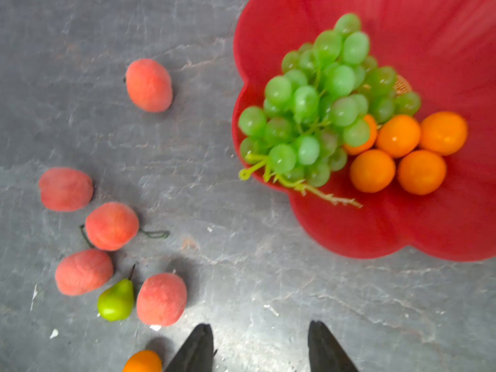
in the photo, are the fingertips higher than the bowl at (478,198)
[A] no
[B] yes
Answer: A
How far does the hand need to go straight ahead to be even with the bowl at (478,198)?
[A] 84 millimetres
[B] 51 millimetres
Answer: A
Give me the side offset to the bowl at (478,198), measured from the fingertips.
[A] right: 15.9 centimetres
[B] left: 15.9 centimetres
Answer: A
